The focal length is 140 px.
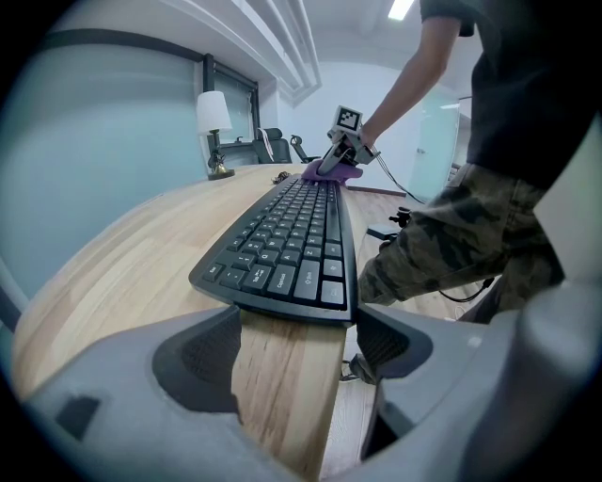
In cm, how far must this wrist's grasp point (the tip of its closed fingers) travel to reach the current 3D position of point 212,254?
9.5

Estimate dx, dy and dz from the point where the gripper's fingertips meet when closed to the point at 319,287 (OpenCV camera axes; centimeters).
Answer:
(0.4, -2.0, -1.4)

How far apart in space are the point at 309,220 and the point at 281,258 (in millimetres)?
56

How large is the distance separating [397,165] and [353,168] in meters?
3.046

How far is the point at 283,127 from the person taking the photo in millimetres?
1913

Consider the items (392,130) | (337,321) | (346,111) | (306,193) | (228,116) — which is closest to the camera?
(337,321)

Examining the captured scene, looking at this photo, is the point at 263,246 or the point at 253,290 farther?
the point at 263,246

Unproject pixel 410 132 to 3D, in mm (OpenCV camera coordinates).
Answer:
(2130, -2125, 1997)

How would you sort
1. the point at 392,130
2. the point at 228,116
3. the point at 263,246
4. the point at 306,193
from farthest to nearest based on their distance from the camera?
the point at 392,130 > the point at 228,116 > the point at 306,193 > the point at 263,246

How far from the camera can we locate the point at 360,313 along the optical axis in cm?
7.6

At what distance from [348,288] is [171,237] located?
10.60 inches

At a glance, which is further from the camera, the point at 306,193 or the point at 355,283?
the point at 306,193

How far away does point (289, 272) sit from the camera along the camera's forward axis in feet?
0.328

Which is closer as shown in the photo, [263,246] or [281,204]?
[263,246]

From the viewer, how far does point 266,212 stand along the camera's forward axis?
0.152 meters

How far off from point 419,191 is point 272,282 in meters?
3.391

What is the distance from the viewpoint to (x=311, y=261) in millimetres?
108

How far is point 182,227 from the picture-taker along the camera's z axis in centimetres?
21.5

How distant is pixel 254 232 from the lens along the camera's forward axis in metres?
0.126

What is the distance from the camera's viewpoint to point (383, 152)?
235.1cm

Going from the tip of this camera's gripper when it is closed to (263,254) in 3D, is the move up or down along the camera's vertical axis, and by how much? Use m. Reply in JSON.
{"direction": "up", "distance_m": 0.042}

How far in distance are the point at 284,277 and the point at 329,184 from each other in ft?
1.012

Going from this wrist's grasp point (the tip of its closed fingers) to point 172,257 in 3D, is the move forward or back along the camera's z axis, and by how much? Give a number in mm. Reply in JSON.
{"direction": "forward", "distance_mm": 42}

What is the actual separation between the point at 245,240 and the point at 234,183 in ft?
1.447

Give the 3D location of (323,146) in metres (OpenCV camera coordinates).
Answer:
(0.428, -1.937, 2.625)

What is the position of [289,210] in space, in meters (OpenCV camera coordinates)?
(-0.015, -0.033, 0.156)

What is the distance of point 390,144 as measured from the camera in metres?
2.232
